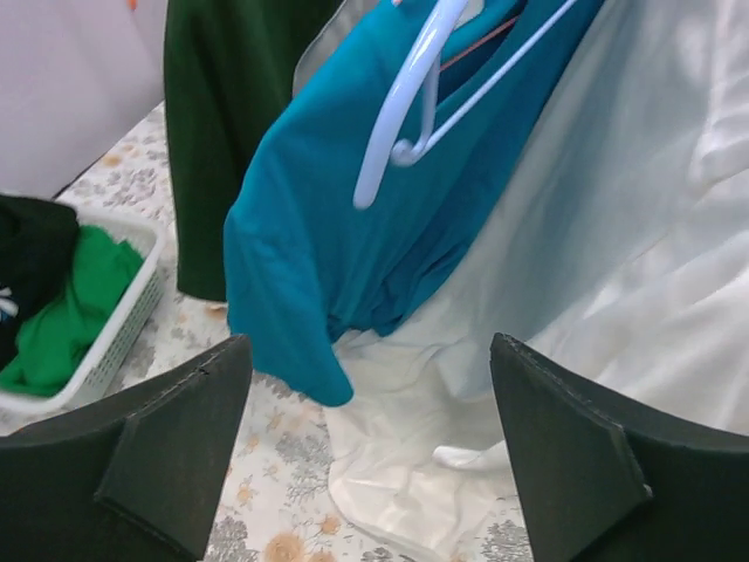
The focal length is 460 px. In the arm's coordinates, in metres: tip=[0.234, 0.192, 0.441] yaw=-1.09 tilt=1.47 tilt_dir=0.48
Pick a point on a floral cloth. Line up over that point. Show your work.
Floral cloth: at (276, 515)
Going straight down, the gripper lands at: (384, 520)
Error right in the picture ≈ -0.119 m
Error up in the picture ≈ 0.005 m
Picture right, in the arm's axes = (cos(yaw), sin(yaw)) = (cos(-1.09), sin(-1.09)) = (0.462, -0.887)
Picture up, in the arm's axes = (-sin(yaw), cos(yaw)) = (0.887, 0.462)
Move = error right × picture right + error up × picture up = -0.119 × (0.462, -0.887) + 0.005 × (0.887, 0.462) = (-0.051, 0.108) m
Target = tip + move = (0.234, 0.192) + (-0.051, 0.108) = (0.183, 0.300) m
Length of the move = √((-0.051)² + 0.108²) = 0.119 m
Lined up before moving (within 0.02 m)? 0.119 ≥ 0.02, so no
